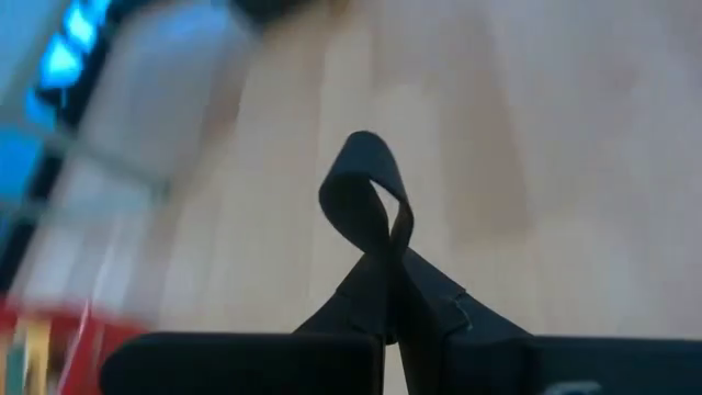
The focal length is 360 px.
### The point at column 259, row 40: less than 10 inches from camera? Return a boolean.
False

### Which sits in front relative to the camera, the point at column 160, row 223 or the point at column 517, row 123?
The point at column 517, row 123.

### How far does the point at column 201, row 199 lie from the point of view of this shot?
Approximately 12.6 inches.

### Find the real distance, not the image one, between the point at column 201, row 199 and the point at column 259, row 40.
Approximately 7.4 inches.

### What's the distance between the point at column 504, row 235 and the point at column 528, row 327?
Approximately 2.0 inches.

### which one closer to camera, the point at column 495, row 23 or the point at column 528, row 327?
The point at column 528, row 327.

